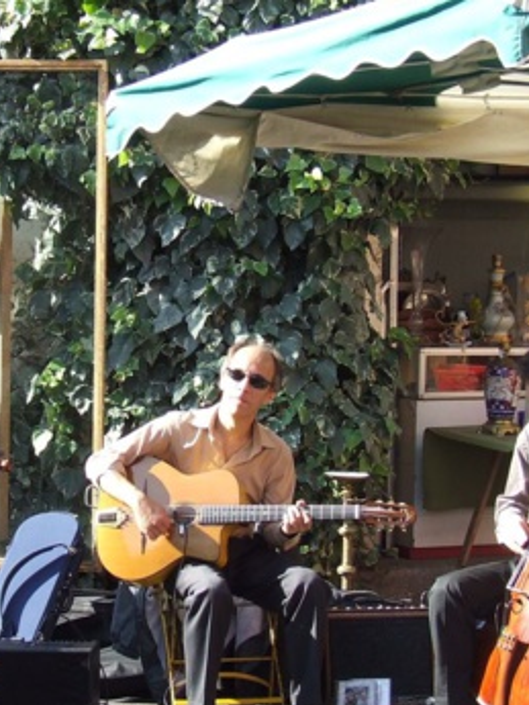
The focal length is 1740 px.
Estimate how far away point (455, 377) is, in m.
8.281
